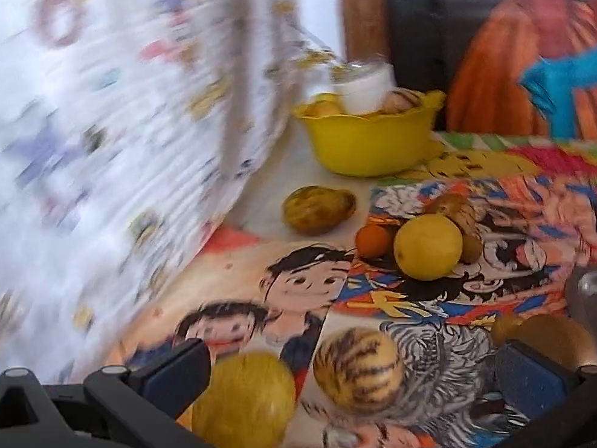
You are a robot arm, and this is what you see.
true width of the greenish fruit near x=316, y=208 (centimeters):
5
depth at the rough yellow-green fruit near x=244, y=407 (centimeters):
21
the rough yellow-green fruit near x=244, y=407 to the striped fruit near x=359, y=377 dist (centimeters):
6
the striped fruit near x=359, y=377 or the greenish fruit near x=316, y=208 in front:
striped fruit
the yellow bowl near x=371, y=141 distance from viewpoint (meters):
0.57
